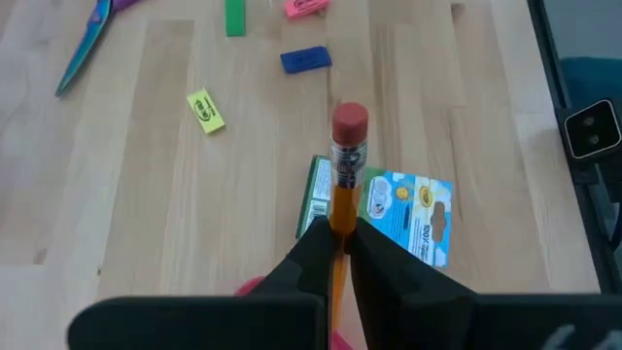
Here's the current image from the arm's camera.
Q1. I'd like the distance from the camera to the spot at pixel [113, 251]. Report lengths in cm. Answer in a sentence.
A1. The distance between the lens and the spot at pixel [113, 251] is 25.9 centimeters.

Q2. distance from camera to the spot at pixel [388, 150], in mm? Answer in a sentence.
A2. From where the picture was taken, the spot at pixel [388, 150] is about 296 millimeters away.

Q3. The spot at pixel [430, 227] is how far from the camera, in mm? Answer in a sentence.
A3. The spot at pixel [430, 227] sits 247 millimeters from the camera.

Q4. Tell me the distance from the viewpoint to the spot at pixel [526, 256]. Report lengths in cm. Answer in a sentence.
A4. The spot at pixel [526, 256] has a depth from the camera of 27.1 centimeters.

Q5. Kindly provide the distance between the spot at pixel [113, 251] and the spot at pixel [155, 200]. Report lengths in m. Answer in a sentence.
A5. The segment joining the spot at pixel [113, 251] and the spot at pixel [155, 200] has a length of 0.052 meters.

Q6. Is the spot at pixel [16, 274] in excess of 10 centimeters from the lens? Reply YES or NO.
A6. YES.

